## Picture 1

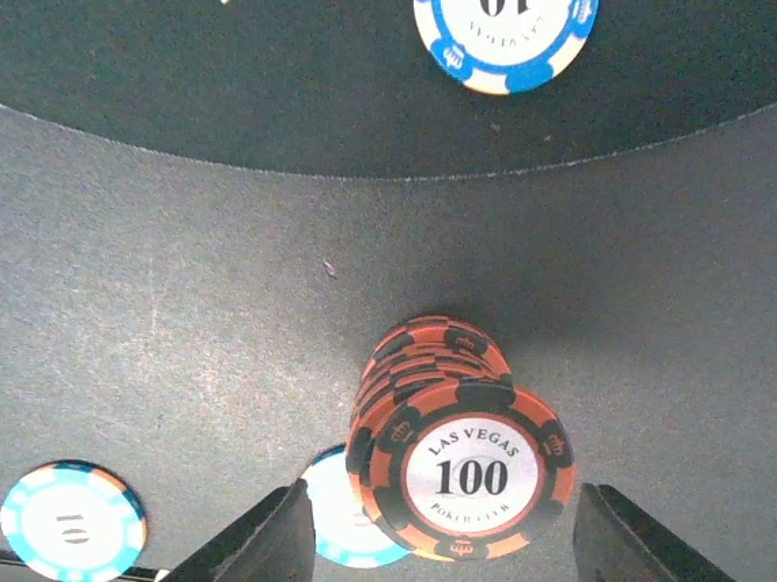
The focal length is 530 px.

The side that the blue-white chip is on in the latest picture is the right.
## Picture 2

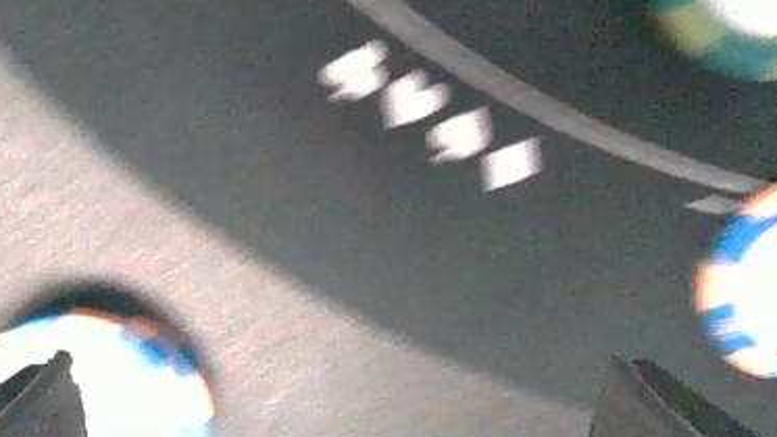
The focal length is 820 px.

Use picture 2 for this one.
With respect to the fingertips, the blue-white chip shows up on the left side of the frame.
